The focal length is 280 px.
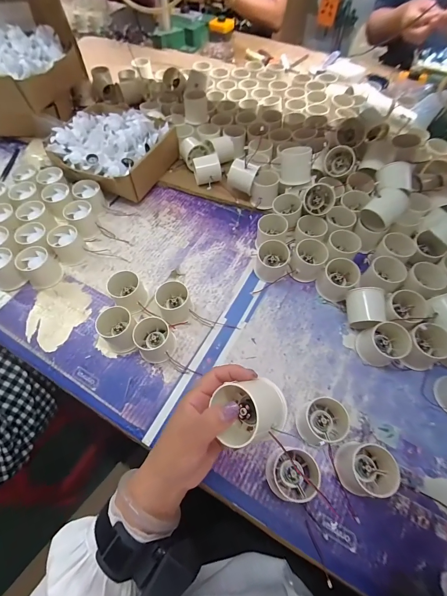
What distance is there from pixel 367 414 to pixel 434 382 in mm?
110

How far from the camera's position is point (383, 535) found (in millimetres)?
322

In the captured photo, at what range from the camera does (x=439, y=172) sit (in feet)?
1.80

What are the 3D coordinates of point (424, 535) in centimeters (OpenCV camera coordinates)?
(22.7, 26.8, 31.8)

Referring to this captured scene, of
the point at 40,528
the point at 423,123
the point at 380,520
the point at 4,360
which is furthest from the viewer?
the point at 40,528

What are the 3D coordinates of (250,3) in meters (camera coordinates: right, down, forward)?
(0.098, -1.056, 1.013)

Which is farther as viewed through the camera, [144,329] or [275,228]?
[275,228]

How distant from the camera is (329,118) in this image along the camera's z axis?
0.63 m

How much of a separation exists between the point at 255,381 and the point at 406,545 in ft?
0.88

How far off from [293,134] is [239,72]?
1.049 feet

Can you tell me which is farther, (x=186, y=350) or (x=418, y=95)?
(x=418, y=95)

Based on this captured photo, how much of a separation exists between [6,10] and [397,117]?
35.03 inches

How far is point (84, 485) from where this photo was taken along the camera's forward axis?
0.89 meters

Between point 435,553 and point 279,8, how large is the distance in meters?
1.52

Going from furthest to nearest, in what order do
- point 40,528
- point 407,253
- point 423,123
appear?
point 40,528 → point 423,123 → point 407,253

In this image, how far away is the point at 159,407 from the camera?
392 mm

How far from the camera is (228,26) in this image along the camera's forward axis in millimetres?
964

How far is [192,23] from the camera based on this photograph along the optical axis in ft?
3.08

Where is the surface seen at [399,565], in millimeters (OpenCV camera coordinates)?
(192, 292, 308)

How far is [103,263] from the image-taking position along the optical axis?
0.52 m

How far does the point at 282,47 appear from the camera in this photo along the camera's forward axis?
99.1 centimetres

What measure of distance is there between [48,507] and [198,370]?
78.6cm

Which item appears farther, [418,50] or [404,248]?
[418,50]
